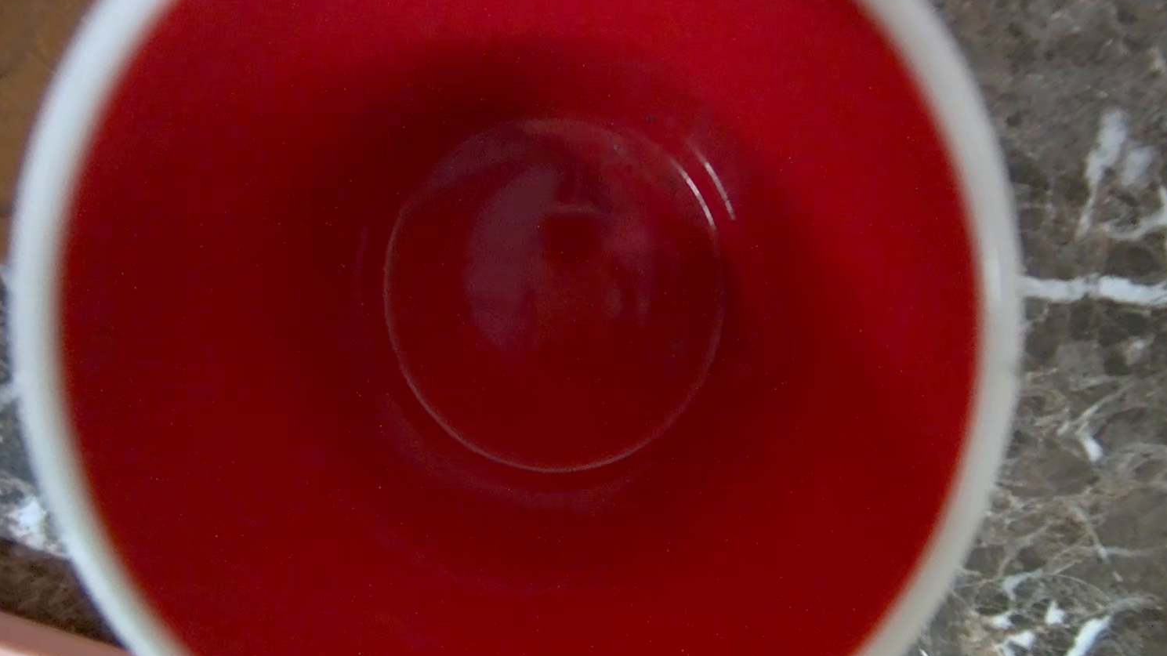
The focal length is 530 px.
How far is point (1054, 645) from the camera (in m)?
0.156
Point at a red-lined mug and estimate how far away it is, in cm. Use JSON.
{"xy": [512, 320], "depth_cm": 11.9}
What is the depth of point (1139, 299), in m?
0.136
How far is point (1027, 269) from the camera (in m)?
0.133
